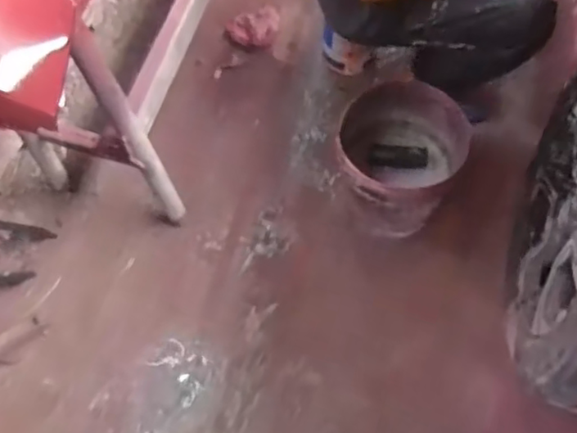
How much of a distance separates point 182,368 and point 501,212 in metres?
0.864

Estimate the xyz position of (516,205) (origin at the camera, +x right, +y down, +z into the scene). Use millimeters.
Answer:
(574, -29, 1489)

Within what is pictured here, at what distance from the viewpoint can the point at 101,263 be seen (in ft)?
4.966

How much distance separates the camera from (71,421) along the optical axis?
1.402 meters

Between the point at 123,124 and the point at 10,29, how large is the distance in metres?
0.256

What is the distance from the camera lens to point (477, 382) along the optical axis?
1395 mm

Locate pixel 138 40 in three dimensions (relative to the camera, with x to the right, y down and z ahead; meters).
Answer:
(-0.463, -0.552, 1.892)

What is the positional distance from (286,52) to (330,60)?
25.8 centimetres

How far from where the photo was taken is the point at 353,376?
1.397 m

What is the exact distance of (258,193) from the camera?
1576mm

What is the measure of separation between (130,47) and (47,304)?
0.849m

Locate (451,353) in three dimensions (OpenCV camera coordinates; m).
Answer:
(0.398, 0.329, 1.466)

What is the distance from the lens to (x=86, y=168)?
5.198ft

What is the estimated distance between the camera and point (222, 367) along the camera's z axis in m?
1.442

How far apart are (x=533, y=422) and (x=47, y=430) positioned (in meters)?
1.086

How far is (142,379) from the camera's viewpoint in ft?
4.691

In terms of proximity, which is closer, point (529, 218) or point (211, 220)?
point (529, 218)

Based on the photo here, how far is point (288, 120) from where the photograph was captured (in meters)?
1.589

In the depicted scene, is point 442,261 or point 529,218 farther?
point 442,261

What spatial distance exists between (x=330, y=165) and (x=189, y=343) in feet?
1.849
